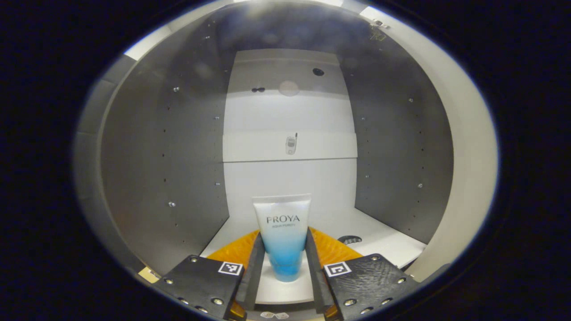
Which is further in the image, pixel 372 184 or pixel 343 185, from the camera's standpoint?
pixel 343 185

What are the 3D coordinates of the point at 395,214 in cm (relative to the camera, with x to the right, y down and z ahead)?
(21.9, 11.8, 20.2)

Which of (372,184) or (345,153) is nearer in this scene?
(372,184)

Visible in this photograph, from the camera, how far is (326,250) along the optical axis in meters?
0.085

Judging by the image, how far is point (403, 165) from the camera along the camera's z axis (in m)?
0.194

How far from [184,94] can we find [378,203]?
0.442 meters

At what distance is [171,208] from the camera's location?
12.7cm

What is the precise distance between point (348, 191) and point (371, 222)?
0.131 meters

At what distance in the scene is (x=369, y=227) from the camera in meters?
0.235

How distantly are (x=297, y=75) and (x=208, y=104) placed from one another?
0.289 m

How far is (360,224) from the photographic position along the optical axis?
0.849 feet

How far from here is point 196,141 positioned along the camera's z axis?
20.8 cm

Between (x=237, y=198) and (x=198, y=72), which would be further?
(x=237, y=198)

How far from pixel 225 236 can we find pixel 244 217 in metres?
0.104

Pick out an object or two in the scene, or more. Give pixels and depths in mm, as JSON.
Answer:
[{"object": "upright tube", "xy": [283, 236], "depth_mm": 108}]

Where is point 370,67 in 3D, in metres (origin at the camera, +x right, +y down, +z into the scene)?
(0.209, -0.262, 0.225)

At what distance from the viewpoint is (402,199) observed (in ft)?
0.617

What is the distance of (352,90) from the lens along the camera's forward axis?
337mm
